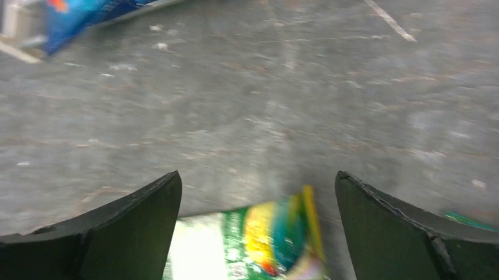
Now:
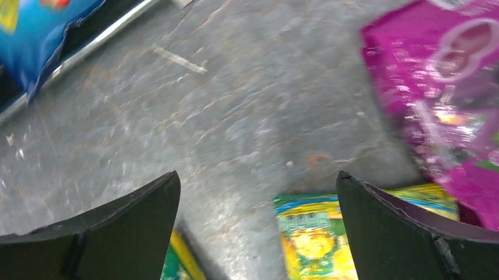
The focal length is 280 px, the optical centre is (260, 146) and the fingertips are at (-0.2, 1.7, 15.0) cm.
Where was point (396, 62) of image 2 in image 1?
out of view
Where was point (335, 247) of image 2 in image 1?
out of view
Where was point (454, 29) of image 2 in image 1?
out of view
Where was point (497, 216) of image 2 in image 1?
out of view
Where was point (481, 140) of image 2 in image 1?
out of view
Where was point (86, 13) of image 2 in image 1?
out of view
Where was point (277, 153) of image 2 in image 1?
[467, 165]
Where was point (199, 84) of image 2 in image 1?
[398, 51]
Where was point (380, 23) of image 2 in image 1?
out of view
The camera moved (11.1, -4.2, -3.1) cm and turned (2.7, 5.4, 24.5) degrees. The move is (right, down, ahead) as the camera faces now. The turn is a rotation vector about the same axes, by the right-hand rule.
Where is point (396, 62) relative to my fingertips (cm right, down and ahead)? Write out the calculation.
In image 1: out of view, so can't triangulate
Depth by eye: about 17.8 cm
Right of the camera = (x - centre x) * depth / focal length = (396 - 260) * 17.8 / 280 = 8.6 cm
Down from the camera = (y - centre y) * depth / focal length = (62 - 146) * 17.8 / 280 = -5.3 cm
Offset = (right, down, depth) - fingertips = (8.6, -5.3, 17.8) - (-0.2, 1.7, 15.0) = (8.8, -7.0, 2.8) cm
Would closing now pinch that exact spot? no
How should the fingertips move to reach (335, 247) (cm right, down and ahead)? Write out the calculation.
In image 1: out of view, so can't triangulate
Depth by eye: about 20.6 cm
Right of the camera = (x - centre x) * depth / focal length = (335 - 260) * 20.6 / 280 = 5.5 cm
Down from the camera = (y - centre y) * depth / focal length = (247 - 146) * 20.6 / 280 = 7.4 cm
Offset = (right, down, depth) - fingertips = (5.5, 7.4, 20.6) - (-0.2, 1.7, 15.0) = (5.7, 5.7, 5.6) cm
Would closing now pinch that exact spot? no
